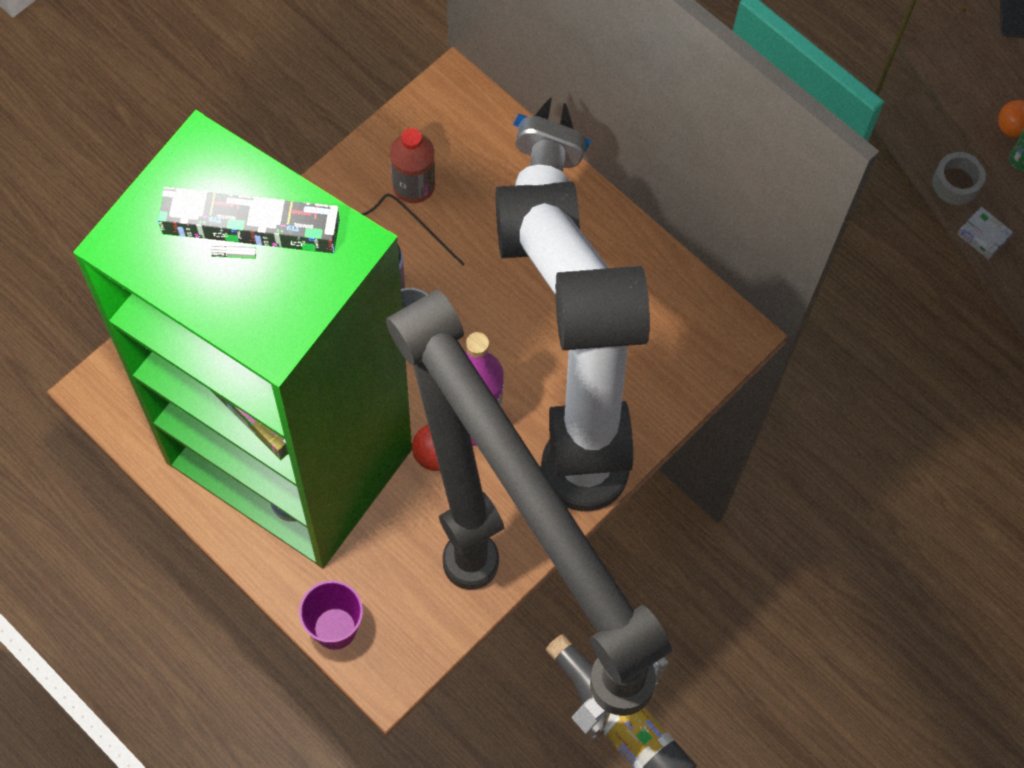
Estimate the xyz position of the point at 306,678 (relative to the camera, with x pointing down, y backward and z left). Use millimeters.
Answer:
(563, -3536, 393)

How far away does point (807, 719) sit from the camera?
11.584ft

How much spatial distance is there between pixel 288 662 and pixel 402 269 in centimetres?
108.8

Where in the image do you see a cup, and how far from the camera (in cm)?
(331, 614), 264.7 cm

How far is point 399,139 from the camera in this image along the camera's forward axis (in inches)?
110.57

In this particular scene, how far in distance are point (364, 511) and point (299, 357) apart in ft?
2.290

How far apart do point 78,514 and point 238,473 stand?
1221 millimetres

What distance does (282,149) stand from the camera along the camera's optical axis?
3967mm

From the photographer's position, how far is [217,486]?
270.7 cm

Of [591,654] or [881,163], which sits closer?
[591,654]

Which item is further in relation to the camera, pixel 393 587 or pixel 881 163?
pixel 881 163

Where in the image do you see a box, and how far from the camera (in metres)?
(249,220), 2.059 metres

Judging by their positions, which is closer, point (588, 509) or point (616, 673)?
point (616, 673)

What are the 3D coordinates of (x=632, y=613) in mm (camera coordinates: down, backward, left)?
(253, -2034, -133)

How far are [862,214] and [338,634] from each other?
5.885ft

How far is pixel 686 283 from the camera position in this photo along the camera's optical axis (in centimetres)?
286.4

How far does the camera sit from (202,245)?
208.6 centimetres

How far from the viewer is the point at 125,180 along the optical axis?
392.9cm

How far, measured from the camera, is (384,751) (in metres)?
3.487
